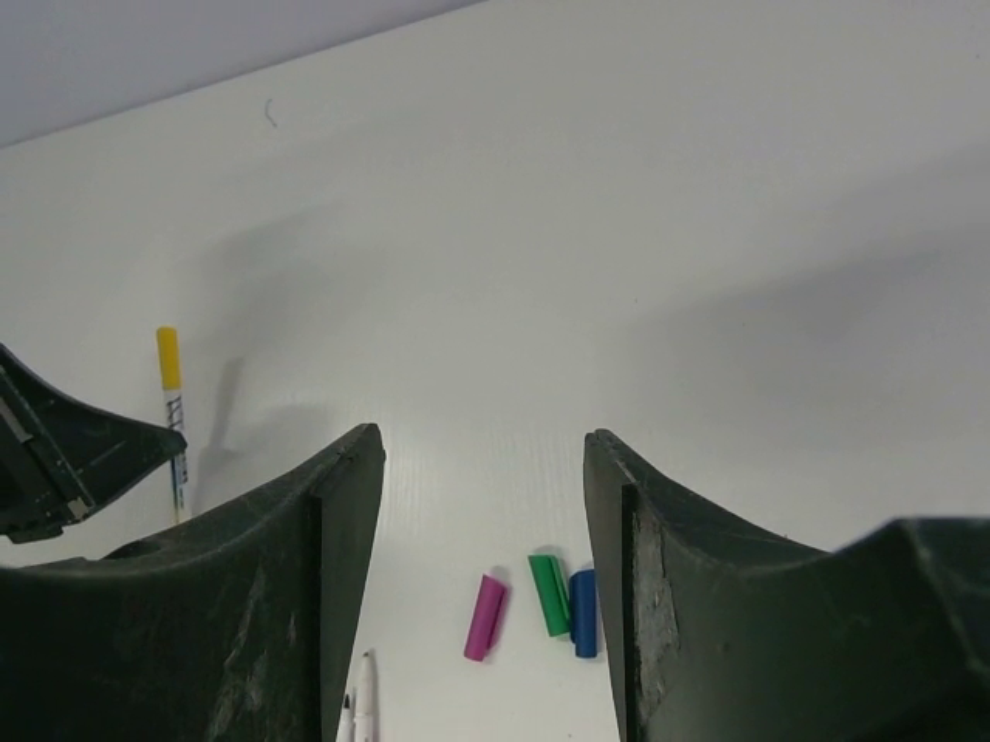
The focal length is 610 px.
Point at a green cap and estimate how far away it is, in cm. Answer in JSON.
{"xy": [545, 565], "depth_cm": 31.5}
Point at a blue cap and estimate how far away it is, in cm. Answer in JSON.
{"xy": [582, 583], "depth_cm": 30.7}
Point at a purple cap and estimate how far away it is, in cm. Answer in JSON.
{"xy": [492, 594], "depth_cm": 31.7}
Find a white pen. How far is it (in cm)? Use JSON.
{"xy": [365, 676], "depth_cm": 32.5}
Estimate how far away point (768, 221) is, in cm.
35.7
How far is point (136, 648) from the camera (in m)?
0.049
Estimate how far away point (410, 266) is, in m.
0.418
